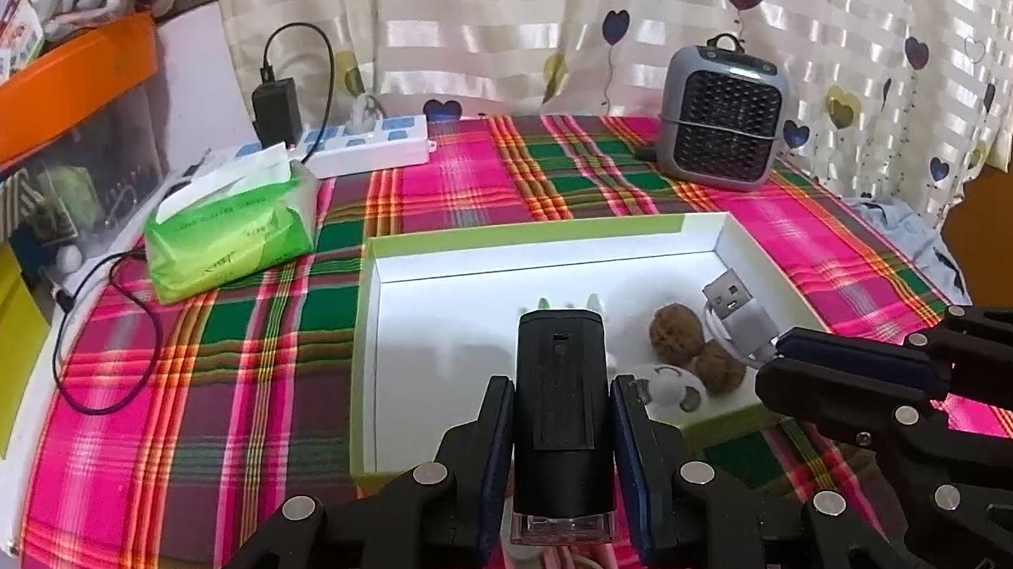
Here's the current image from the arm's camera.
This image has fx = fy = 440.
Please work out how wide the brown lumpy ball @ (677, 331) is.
30 millimeters
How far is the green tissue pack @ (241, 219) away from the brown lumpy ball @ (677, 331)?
289 millimeters
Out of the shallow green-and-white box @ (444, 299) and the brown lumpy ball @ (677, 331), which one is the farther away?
The shallow green-and-white box
